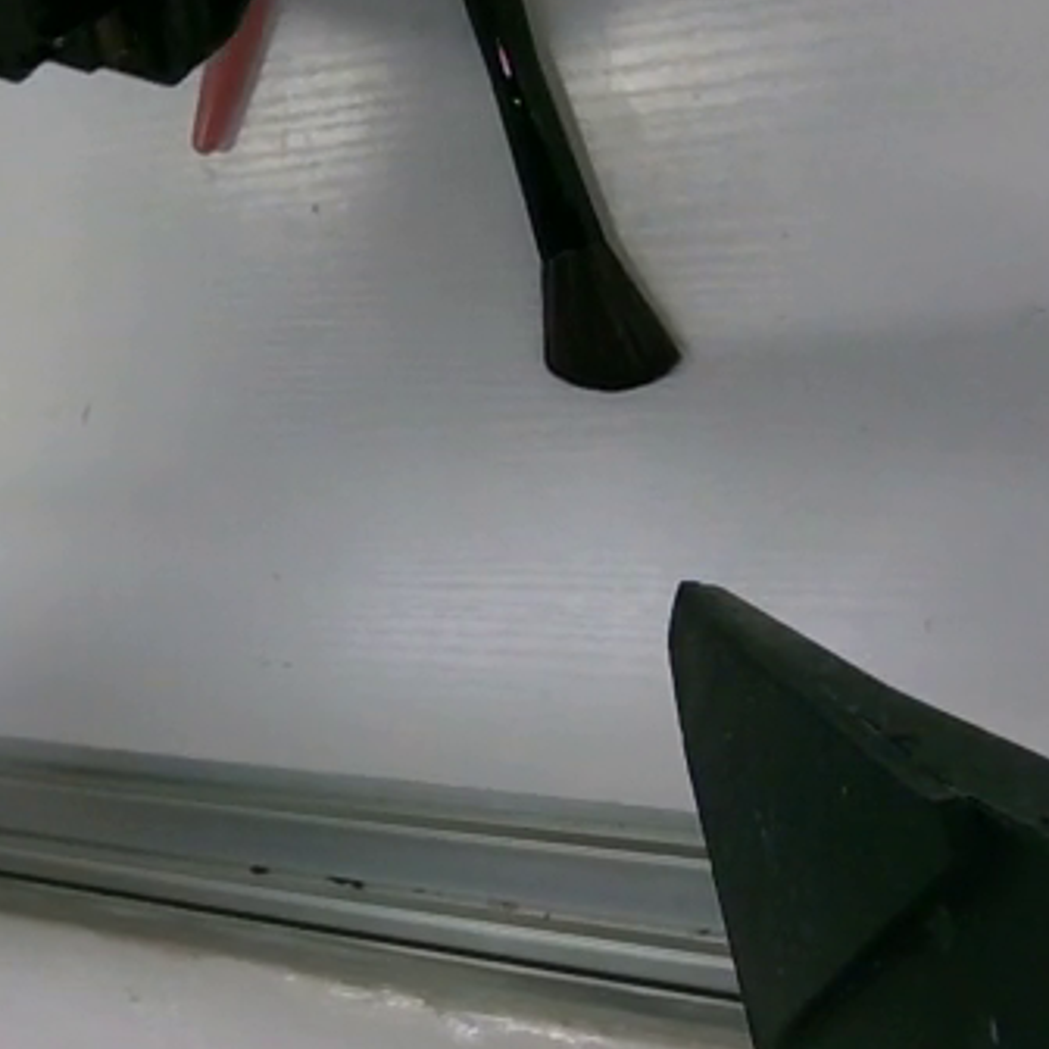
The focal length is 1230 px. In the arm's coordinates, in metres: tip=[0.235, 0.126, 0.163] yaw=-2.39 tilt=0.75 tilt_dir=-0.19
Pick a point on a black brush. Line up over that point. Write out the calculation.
Black brush: pixel (604, 335)
Where the gripper would land: (655, 379)
Offset right in the image ≈ -0.012 m
Offset up in the image ≈ 0.010 m
Image right, in the arm's axes = (cos(yaw), sin(yaw)) = (cos(-2.39), sin(-2.39)) = (-0.731, -0.683)
Image up, in the arm's axes = (-sin(yaw), cos(yaw)) = (0.683, -0.731)
Move = offset right * image right + offset up * image up = -0.012 * (-0.731, -0.683) + 0.010 * (0.683, -0.731) = (0.016, 0.001) m
Goal = tip + move = (0.235, 0.126) + (0.016, 0.001) = (0.251, 0.127) m
Length of the move = sqrt(0.016^2 + 0.001^2) = 0.016 m
Already lined up (within 0.02 m)? 0.016 < 0.02, so yes
